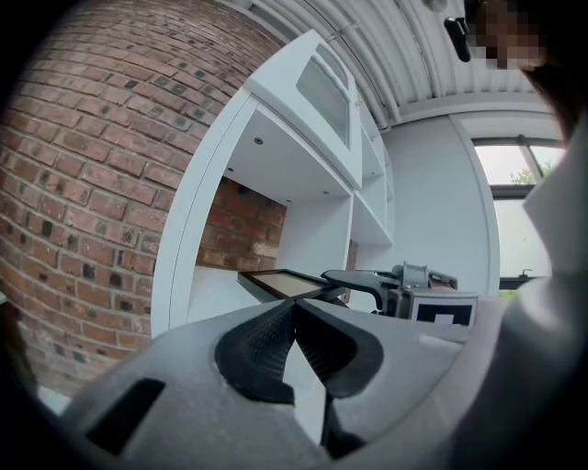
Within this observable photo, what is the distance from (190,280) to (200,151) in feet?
0.362

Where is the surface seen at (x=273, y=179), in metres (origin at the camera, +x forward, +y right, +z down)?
(0.300, -0.048, -0.120)

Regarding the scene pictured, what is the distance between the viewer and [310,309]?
87mm

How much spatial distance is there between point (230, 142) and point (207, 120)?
0.404 metres

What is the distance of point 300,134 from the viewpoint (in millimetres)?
182

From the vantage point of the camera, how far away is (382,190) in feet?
2.018

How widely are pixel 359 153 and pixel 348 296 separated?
89.5 cm

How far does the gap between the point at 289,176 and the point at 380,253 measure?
819 mm

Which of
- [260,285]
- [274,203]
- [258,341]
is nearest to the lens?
[258,341]

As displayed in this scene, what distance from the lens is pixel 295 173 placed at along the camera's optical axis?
0.853ft

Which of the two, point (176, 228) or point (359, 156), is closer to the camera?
point (176, 228)

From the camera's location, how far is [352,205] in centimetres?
30.4

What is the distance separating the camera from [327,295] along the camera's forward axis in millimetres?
159

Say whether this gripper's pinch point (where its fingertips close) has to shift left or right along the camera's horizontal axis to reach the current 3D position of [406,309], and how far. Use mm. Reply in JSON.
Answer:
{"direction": "right", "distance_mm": 81}

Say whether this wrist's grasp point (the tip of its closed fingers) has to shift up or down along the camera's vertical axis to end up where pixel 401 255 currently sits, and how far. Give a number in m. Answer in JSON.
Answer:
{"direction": "down", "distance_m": 0.112}

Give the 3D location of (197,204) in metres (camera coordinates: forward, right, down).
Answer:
(0.100, -0.080, -0.023)

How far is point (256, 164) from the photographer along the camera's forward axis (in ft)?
0.824

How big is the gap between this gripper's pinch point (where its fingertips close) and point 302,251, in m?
0.249

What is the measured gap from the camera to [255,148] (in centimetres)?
20.4

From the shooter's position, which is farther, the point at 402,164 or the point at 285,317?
the point at 402,164

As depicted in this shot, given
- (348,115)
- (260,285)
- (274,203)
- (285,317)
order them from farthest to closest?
(274,203)
(348,115)
(260,285)
(285,317)

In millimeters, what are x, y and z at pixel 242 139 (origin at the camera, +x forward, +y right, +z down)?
(184, -82, -145)

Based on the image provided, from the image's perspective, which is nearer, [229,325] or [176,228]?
[229,325]

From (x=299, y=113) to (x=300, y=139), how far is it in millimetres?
37

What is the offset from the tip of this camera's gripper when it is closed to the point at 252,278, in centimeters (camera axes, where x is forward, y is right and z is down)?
(7.5, -6.8, 1.2)

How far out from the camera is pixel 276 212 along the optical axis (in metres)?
0.521

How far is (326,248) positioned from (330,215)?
8.0 centimetres
